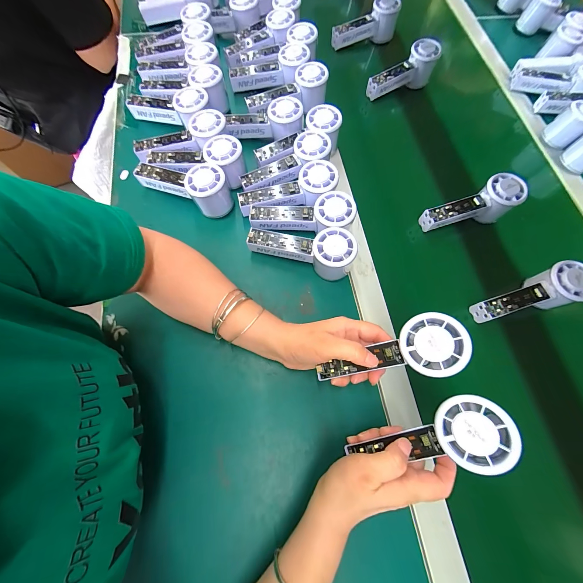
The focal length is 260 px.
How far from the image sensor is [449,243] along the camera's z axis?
47.8 cm

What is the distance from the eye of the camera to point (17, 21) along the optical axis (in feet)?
1.684

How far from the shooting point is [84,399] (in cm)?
19.7

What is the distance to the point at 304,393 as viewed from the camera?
337 mm

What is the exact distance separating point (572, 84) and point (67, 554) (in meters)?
0.987

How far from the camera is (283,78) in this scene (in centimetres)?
48.0

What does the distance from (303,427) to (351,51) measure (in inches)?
31.09

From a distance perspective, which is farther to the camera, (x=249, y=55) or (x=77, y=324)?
(x=249, y=55)

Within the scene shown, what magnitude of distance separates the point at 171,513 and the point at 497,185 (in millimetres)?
616

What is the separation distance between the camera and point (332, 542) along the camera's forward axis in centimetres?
23.5

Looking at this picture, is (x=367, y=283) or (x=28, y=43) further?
(x=28, y=43)

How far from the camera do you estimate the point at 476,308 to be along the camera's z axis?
1.229ft

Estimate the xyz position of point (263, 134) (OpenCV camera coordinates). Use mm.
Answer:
(-48, -271, 449)

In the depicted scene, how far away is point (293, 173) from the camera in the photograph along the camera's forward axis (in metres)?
0.412

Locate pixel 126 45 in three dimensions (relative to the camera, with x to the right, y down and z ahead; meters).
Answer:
(-0.346, -0.516, 0.547)

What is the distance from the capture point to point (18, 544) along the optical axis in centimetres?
15.1

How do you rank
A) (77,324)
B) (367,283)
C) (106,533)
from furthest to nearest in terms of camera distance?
(367,283) → (77,324) → (106,533)

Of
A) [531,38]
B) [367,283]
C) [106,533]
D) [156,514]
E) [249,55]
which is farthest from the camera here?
[531,38]

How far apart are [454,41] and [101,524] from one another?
1319mm

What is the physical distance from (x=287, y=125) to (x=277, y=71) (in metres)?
0.152

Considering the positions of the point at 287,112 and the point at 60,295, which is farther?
the point at 287,112

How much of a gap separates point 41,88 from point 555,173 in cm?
113.8

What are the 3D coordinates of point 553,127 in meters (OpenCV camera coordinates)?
(0.509, -0.319, 0.507)
